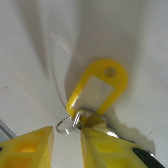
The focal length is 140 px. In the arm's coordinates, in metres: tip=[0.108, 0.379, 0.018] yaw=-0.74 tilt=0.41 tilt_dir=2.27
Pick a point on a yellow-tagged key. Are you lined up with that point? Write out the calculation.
Yellow-tagged key: at (98, 86)
Going straight down, the gripper lands at: (70, 128)
Offset right in the image ≈ 0.017 m
Offset up in the image ≈ 0.037 m
Image right, in the arm's axes = (cos(yaw), sin(yaw)) = (cos(-0.74), sin(-0.74)) = (0.738, -0.674)
Image up, in the arm's axes = (-sin(yaw), cos(yaw)) = (0.674, 0.738)
Move = offset right × image right + offset up × image up = 0.017 × (0.738, -0.674) + 0.037 × (0.674, 0.738) = (0.037, 0.016) m
New position = tip + move = (0.108, 0.379) + (0.037, 0.016) = (0.145, 0.395) m
Distance to move = √(0.037² + 0.016²) = 0.040 m
Lined up (within 0.02 m)? 0.040 ≥ 0.02, so no
